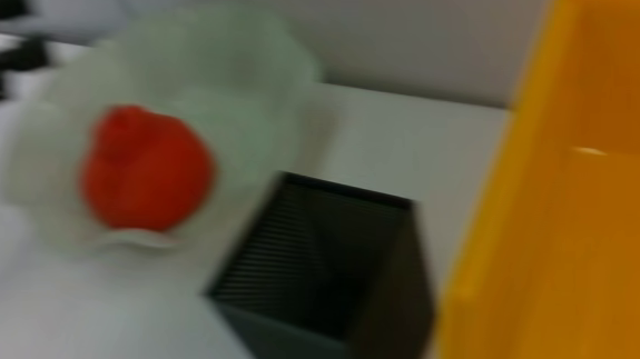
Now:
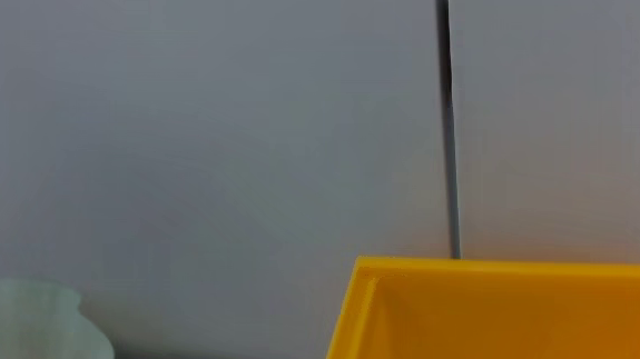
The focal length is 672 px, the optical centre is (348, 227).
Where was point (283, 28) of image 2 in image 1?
out of view
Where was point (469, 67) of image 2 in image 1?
out of view
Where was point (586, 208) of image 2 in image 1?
out of view
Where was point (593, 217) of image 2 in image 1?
out of view
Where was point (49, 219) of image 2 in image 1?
out of view
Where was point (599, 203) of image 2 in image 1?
out of view
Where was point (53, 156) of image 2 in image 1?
out of view
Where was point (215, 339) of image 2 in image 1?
[400, 64]
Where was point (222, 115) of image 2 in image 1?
out of view
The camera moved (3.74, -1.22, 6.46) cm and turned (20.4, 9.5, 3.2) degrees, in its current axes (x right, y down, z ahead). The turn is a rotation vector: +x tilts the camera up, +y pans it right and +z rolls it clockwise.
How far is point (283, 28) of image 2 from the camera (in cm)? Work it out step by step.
In image 1: out of view, so can't triangulate
Depth ≈ 29.4 cm
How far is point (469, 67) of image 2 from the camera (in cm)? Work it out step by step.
In image 1: out of view, so can't triangulate
Depth ≈ 28.1 cm
